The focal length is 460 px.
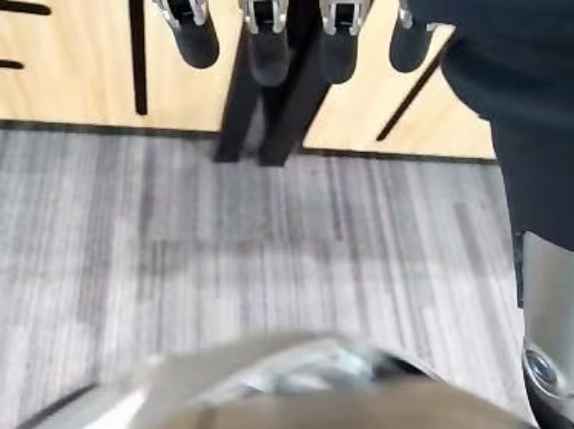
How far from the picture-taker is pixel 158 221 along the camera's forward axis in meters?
0.75

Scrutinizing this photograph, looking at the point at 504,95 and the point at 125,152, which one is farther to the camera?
the point at 125,152

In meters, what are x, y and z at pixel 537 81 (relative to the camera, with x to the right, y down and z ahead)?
(0.034, -0.018, 0.059)

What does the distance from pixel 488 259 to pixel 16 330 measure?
77.1 centimetres

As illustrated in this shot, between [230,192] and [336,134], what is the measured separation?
0.678ft

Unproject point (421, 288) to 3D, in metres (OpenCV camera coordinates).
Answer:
(0.236, 0.130, 0.807)

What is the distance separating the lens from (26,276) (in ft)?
2.22

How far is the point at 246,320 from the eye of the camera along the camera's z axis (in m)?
0.72

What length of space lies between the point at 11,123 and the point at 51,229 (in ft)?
0.65

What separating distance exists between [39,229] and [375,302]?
530mm

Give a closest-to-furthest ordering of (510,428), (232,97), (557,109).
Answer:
(557,109)
(510,428)
(232,97)

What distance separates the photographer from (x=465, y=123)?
762 mm

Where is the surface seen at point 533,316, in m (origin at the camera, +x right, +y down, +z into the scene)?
(0.047, 0.019, 0.087)

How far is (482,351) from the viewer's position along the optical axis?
30.96 inches

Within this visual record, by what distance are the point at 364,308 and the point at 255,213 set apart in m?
0.24

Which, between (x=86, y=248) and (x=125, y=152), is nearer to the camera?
(x=86, y=248)

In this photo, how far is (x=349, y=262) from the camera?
2.612 feet

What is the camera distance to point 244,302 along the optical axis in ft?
2.39

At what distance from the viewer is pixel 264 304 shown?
0.73m

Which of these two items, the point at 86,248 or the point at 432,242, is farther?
the point at 432,242

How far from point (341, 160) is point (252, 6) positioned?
74.1 centimetres

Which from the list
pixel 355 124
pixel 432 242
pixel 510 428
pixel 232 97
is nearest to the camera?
pixel 510 428

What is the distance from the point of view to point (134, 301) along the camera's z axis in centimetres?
69.4
